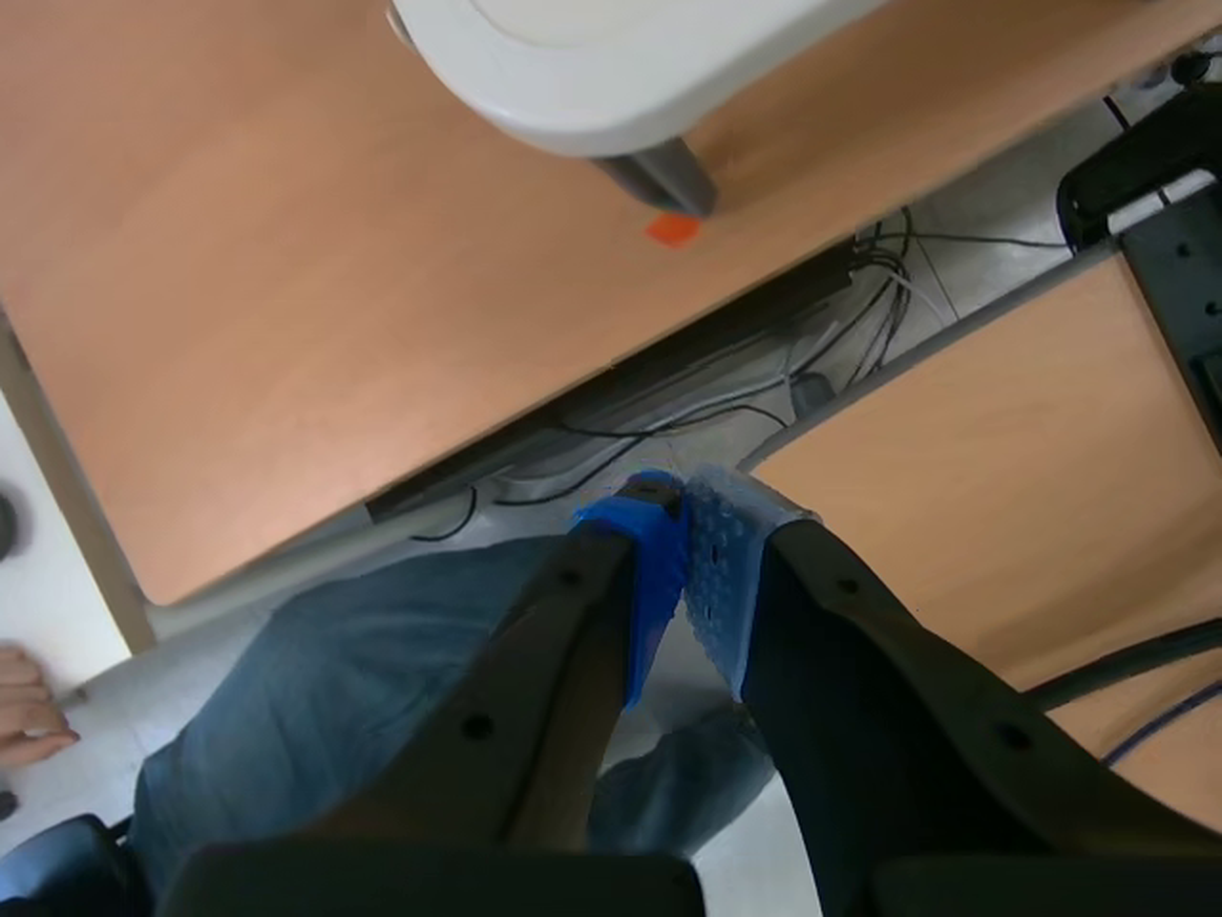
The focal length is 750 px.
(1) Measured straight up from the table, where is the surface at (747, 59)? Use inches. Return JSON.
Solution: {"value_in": 8.3}
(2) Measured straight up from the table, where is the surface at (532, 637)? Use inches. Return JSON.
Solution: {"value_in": 13.9}
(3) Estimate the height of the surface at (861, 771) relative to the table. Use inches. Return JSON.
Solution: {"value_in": 13.5}
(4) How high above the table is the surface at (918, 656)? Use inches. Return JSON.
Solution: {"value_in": 13.6}
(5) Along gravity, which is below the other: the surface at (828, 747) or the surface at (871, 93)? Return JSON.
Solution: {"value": "surface at (871, 93)"}
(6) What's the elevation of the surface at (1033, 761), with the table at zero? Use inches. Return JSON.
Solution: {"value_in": 14.0}
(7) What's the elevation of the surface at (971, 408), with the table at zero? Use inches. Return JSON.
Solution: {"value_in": 0.0}
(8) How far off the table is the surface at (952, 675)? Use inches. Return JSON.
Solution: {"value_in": 13.7}
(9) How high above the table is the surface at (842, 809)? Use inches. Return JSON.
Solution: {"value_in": 13.4}
